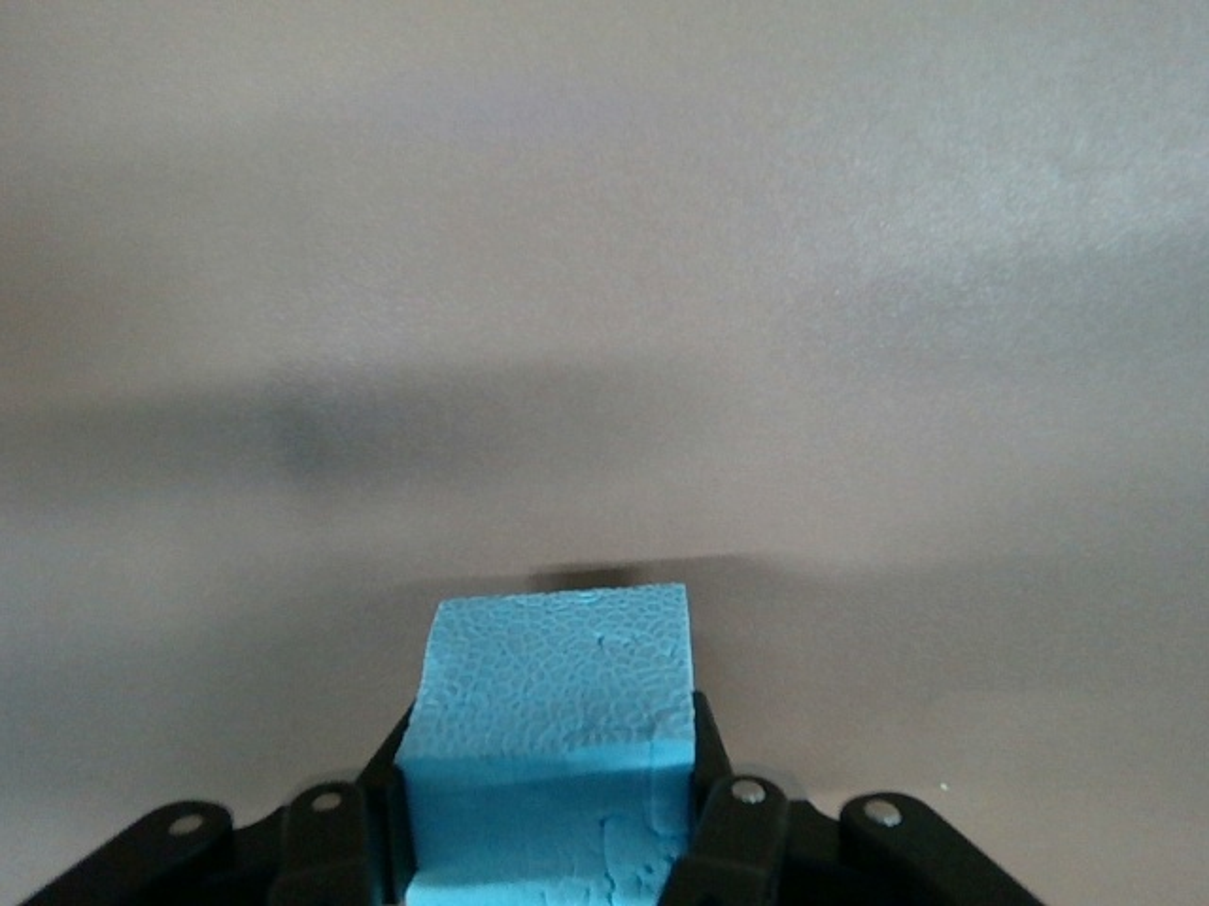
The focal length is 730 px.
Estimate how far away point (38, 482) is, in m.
0.217
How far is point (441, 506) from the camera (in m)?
0.204
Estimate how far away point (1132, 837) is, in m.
0.199
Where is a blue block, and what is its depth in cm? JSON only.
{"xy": [548, 750], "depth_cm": 12.6}
